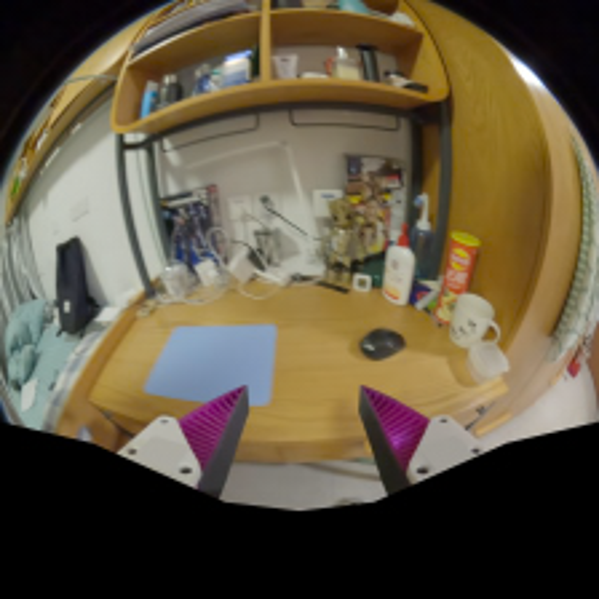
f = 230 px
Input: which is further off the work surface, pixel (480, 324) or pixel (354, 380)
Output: pixel (480, 324)
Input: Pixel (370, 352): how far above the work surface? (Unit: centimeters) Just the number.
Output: 1.7
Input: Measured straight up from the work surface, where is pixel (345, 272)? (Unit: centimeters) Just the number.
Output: 3.2
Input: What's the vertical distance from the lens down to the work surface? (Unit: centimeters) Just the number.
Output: 33.9
